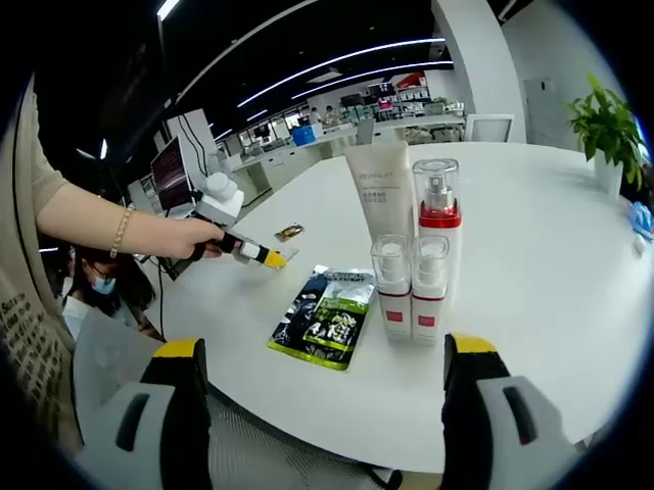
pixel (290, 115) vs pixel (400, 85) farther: Pixel (290, 115).
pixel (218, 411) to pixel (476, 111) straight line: 9 ft.
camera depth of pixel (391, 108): 13 ft.
